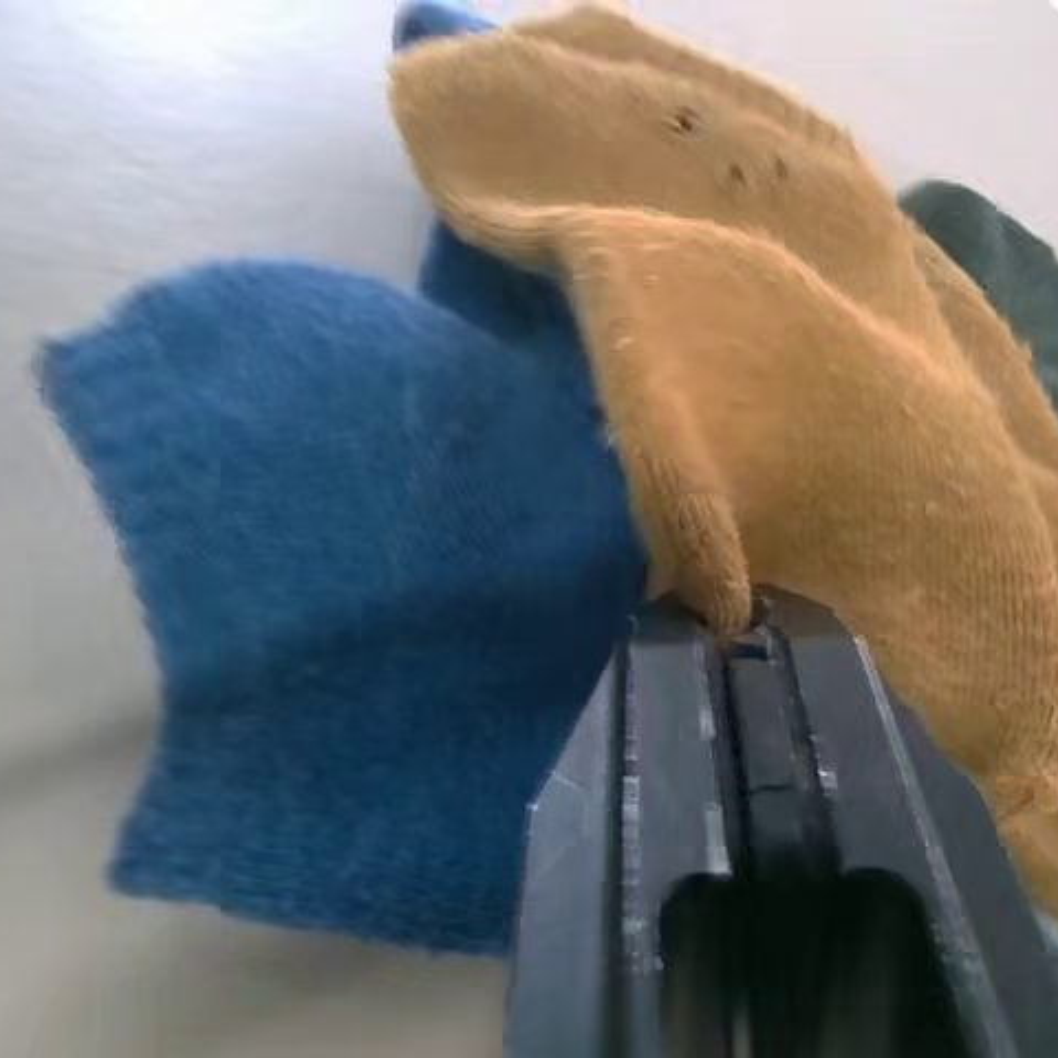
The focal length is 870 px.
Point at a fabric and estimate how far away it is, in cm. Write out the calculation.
Location: (362, 486)
Edge pixels: (314, 270), (410, 942)
Size in pixels = √((410 - 314)² + (942 - 270)²) = 679 px
Real size ≈ 8.7 cm
Distance from the camera = focal length × real size / size in pixels = 870 × 8.7 / 679 = 11.1 cm
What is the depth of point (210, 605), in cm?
9.4
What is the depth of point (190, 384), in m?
0.101
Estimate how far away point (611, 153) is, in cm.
14.1
